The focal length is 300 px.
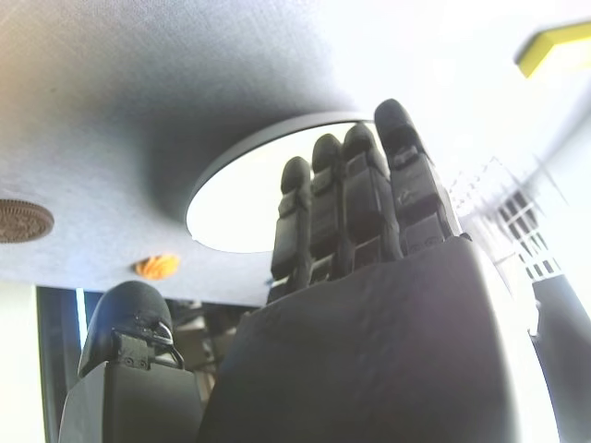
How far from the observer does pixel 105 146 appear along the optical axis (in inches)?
6.67

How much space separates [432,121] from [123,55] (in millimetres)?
240

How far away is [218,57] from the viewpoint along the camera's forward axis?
14.8cm

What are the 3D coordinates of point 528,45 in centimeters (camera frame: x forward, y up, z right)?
(22.7, 14.5, 16.2)

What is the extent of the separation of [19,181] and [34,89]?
7.0cm

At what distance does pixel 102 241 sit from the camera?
0.841 feet

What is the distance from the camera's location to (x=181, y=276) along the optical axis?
0.398 metres

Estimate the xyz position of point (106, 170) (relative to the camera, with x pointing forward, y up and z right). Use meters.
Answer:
(0.186, 0.040, -0.129)

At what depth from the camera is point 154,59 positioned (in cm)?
13.6

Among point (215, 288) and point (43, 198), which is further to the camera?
point (215, 288)

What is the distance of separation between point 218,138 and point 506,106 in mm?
284

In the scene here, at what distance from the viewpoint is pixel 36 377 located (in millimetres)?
441

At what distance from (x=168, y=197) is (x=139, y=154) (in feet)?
0.178

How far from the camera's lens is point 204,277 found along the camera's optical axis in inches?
17.12

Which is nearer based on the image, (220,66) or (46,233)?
(220,66)

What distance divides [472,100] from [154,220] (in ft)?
0.965

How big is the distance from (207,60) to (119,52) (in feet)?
0.121

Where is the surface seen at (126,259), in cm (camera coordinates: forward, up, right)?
(30.2, -2.4, -18.9)

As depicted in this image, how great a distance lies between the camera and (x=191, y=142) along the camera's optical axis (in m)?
0.191

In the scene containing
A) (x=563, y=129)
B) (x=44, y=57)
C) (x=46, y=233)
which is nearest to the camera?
(x=44, y=57)

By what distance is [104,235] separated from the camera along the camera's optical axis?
0.250m

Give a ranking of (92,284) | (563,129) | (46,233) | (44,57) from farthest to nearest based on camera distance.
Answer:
(563,129)
(92,284)
(46,233)
(44,57)
